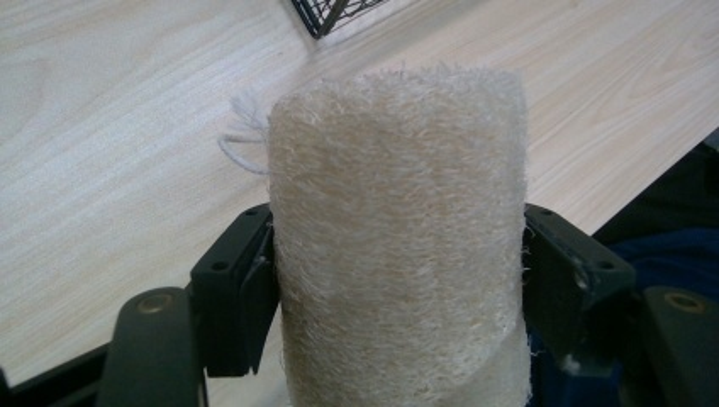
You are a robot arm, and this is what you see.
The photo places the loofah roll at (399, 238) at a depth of sixty-six millimetres.
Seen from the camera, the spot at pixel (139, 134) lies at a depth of one hundred seventy-five millimetres.
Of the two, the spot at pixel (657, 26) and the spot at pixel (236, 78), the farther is the spot at pixel (657, 26).
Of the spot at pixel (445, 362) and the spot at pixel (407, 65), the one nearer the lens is the spot at pixel (445, 362).
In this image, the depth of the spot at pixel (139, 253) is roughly one hundred seventy-eight millimetres.
